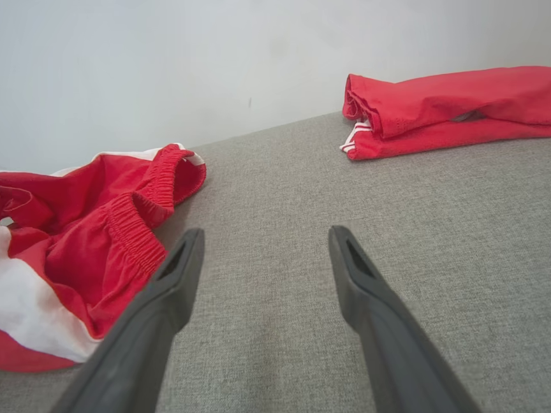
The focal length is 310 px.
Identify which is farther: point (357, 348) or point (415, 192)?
point (415, 192)

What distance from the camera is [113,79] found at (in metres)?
0.539

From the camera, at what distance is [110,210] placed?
0.644ft

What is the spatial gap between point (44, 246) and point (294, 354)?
6.88 inches

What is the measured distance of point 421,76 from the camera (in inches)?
20.52

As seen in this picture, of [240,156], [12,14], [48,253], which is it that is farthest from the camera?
[12,14]

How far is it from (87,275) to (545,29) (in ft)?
2.267

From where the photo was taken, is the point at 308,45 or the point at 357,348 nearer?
the point at 357,348

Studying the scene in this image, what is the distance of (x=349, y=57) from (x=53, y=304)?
51.4 centimetres

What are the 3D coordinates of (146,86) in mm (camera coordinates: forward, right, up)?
(544, -226, 211)

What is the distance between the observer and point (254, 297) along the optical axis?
190 mm

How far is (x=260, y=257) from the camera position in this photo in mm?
213

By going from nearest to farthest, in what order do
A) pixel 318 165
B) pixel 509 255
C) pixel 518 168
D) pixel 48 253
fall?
pixel 509 255 → pixel 48 253 → pixel 518 168 → pixel 318 165

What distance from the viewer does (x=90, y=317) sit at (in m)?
0.182

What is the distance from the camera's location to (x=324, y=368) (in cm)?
15.1

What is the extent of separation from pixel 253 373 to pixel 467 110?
0.247 m

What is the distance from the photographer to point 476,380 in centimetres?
13.3

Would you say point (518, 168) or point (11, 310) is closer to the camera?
point (11, 310)

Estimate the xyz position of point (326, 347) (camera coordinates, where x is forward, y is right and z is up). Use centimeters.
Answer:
(15.8, 2.6, -7.1)

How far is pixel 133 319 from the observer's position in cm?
7.2

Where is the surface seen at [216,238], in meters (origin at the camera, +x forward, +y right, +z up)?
(0.238, -0.045, -0.024)

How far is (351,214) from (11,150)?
0.721 m

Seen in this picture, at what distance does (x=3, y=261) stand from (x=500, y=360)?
11.24 inches
